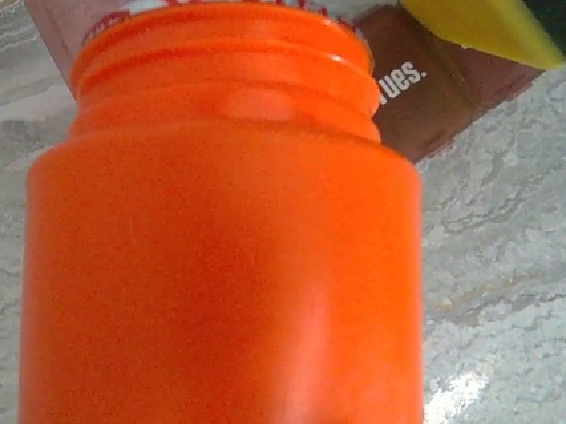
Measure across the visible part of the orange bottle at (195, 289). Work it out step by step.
Actual span ≈ 4.9 cm
Edge pixels: (24, 289), (420, 289)
Span in the image = 420 - 24 = 396 px
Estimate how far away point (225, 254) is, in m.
0.05
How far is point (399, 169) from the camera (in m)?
0.06
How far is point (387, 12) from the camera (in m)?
0.13
